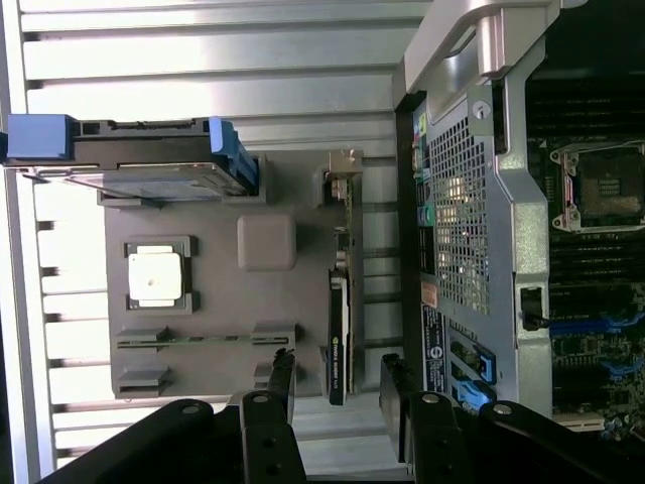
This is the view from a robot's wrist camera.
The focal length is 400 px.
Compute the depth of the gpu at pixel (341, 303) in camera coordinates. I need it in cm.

26.6

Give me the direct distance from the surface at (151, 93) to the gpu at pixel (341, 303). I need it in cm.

24.3

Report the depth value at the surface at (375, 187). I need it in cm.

34.5

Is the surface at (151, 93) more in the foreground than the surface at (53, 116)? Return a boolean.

False

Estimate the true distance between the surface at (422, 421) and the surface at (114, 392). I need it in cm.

30.6

